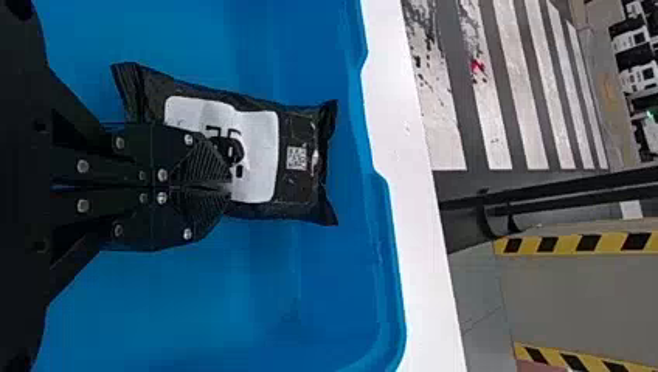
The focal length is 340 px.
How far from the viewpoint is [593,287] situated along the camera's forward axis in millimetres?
1707

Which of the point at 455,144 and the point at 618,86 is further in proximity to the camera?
the point at 618,86

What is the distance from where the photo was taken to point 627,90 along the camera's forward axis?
211.53 inches

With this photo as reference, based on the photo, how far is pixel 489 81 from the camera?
7.657 feet

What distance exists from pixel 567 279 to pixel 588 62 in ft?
13.225

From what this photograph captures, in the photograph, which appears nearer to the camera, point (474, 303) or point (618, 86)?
point (474, 303)

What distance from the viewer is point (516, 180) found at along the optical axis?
7.672 feet

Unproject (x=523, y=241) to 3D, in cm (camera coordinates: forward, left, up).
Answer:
(195.1, -110.3, -33.0)

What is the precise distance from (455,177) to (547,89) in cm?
204.3

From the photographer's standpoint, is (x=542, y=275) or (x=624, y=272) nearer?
(x=624, y=272)

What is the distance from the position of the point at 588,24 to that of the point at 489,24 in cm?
378.2

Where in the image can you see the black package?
(300, 189)

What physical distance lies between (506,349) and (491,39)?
6.875 ft

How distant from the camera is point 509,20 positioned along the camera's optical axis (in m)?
2.799

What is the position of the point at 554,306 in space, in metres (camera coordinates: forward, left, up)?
(1.836, -1.212, -0.670)

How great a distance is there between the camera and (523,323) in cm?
195.1

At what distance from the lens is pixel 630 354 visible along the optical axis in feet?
5.230

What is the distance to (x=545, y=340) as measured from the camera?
186.2 cm
